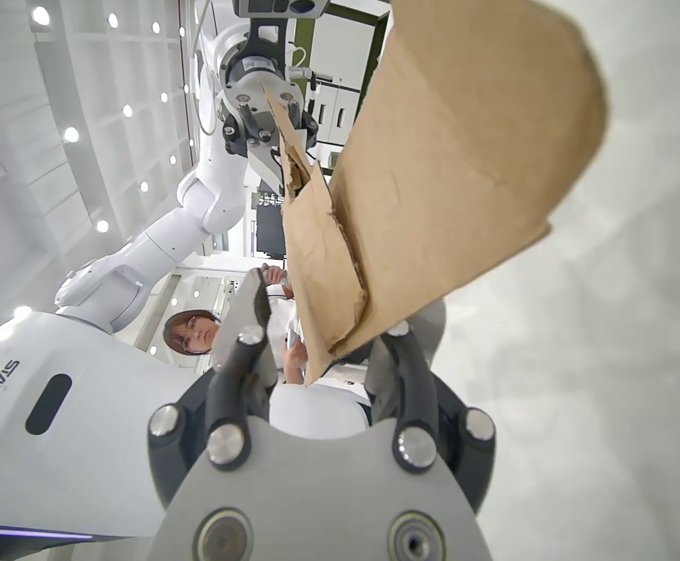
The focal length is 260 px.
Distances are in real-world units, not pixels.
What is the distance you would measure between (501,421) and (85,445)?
432 mm

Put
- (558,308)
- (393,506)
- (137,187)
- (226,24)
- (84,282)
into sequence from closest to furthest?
(393,506)
(558,308)
(226,24)
(84,282)
(137,187)

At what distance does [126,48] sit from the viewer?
12.941 ft

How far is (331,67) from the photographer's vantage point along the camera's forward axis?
1026mm

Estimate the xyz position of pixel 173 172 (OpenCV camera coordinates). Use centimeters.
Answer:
(-351.9, -213.2, 556.2)

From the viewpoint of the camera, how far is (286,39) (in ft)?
0.745

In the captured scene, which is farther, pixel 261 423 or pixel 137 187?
pixel 137 187

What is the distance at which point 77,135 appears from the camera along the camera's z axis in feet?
11.382

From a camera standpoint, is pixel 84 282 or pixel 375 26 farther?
pixel 375 26

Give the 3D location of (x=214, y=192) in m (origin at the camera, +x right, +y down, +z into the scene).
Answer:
(-0.203, -0.133, 0.438)

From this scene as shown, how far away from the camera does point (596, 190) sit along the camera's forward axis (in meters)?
0.139

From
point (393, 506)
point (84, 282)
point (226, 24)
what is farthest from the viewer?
point (84, 282)

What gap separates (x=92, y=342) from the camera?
33.5cm

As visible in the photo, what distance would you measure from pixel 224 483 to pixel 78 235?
526.7 cm

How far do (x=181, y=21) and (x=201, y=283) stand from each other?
573.8 cm

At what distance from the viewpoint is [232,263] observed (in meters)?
5.551

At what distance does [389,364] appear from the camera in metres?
0.081

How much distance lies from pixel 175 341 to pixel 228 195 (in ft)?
2.567

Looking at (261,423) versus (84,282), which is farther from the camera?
(84,282)

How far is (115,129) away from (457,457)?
5873 mm

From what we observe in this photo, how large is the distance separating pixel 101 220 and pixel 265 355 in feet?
18.093

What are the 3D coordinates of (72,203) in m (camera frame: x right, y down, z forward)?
(-3.823, -0.959, 3.523)

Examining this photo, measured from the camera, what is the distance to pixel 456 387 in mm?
256
